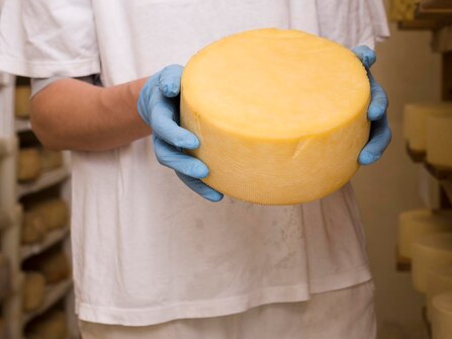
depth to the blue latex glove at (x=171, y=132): 168 cm.
